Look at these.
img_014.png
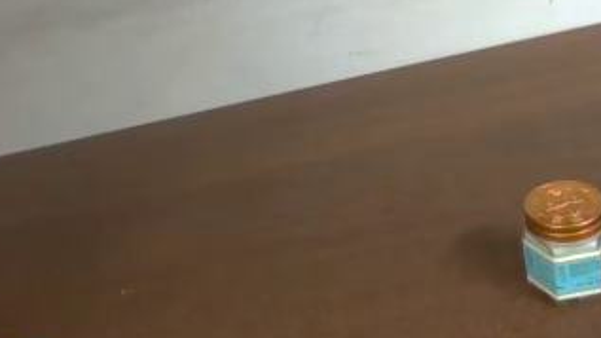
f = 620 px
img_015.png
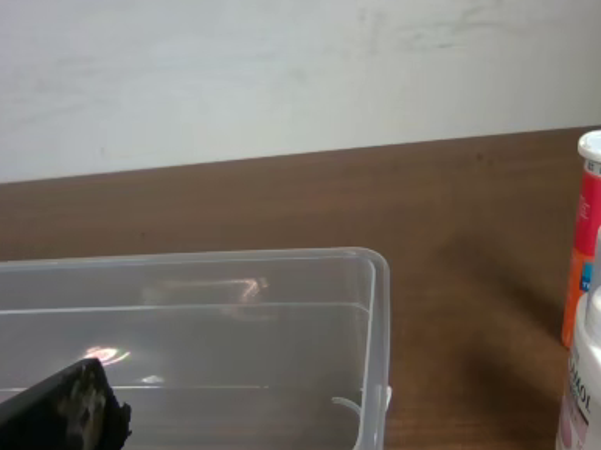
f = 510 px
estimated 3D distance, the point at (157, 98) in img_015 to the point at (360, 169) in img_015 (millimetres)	266
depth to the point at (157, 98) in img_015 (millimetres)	629
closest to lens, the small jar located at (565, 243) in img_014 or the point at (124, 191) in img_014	small jar located at (565, 243) in img_014
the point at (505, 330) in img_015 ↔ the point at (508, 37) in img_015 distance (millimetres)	358
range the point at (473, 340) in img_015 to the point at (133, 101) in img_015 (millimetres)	500
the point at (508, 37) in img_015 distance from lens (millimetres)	531
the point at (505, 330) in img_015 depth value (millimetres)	328
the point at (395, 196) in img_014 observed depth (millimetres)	432
